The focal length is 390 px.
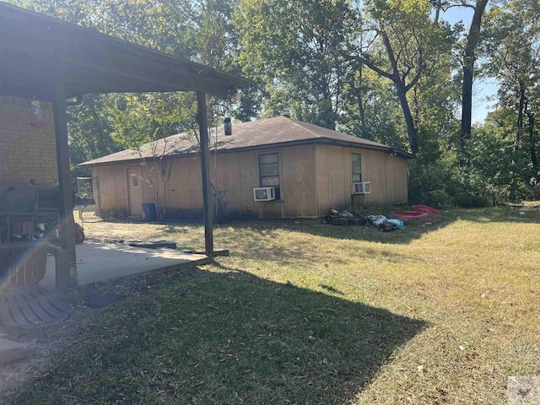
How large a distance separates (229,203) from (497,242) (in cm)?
802

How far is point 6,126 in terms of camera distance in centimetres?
614

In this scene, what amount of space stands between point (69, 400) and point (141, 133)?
12.8m

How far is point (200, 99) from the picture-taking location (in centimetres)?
594

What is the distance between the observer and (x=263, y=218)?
12.6 metres

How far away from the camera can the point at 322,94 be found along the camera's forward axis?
25078mm

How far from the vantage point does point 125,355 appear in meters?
2.98

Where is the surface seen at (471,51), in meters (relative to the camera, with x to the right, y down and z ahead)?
(10.34, -7.74, 20.20)

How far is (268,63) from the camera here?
2456 cm

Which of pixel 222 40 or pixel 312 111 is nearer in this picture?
pixel 222 40

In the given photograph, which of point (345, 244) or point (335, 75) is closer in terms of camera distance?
point (345, 244)

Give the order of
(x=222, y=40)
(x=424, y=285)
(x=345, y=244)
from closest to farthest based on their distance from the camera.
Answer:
1. (x=424, y=285)
2. (x=345, y=244)
3. (x=222, y=40)

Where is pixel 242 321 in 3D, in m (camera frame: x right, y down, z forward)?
(-0.26, 1.13, 3.76)

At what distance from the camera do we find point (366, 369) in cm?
312

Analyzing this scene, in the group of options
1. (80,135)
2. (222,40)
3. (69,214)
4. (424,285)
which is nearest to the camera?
(69,214)

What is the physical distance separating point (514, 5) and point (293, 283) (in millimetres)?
22808

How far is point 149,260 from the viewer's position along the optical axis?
5.55 metres

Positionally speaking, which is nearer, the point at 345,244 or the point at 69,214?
the point at 69,214

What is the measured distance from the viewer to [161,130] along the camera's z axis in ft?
48.9

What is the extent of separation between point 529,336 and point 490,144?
17101 mm

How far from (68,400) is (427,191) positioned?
17.6 metres

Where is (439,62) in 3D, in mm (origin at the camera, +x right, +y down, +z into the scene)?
(9741, -8089, 22641)

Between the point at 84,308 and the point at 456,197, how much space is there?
16.7 meters
